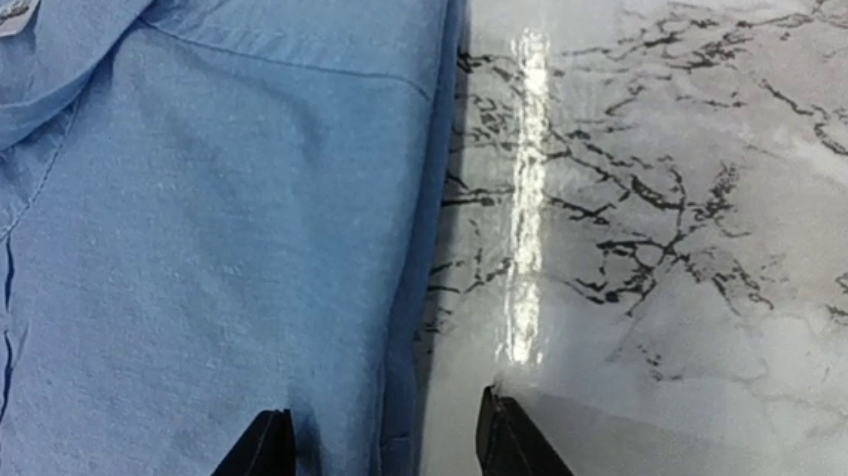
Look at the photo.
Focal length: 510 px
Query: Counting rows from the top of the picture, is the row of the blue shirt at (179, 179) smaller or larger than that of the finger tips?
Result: The row number is smaller for the blue shirt at (179, 179).
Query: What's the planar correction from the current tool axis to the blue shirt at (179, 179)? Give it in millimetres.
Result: It's 44 millimetres left and 41 millimetres up in the gripper's frame.
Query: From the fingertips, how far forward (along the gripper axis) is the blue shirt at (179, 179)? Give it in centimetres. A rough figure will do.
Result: Close to 3 centimetres.
